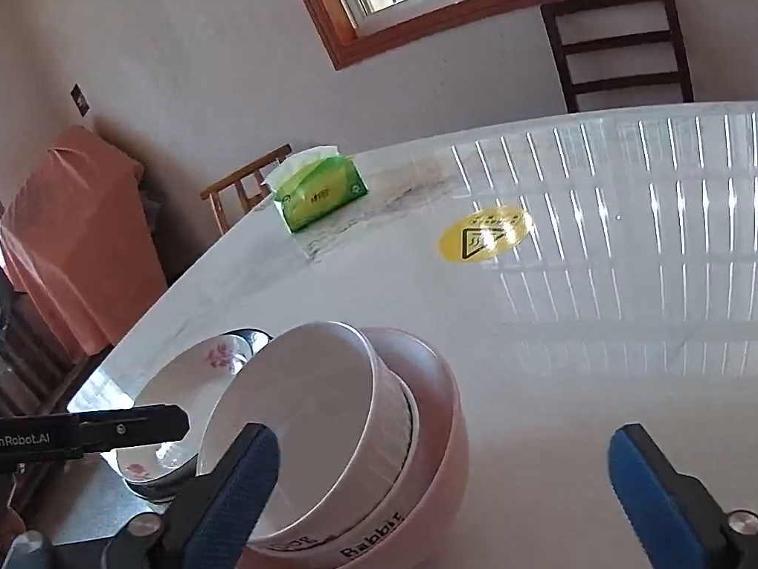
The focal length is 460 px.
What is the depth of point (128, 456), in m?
0.289
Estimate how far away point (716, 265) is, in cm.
29.6
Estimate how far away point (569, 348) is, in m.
0.294
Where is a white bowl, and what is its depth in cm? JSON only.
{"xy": [318, 386], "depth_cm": 22.4}
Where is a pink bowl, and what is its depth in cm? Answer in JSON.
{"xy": [426, 373], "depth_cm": 19.8}
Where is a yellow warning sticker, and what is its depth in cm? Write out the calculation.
Location: (483, 235)
Edge pixels: (441, 253), (529, 215)
Size in the image = √((529 - 441)² + (253 - 215)²) = 96 px
Actual size ≈ 9.6 cm
Distance from the camera = focal length · actual size / size in the image = 460 · 9.6 / 96 = 46.0 cm
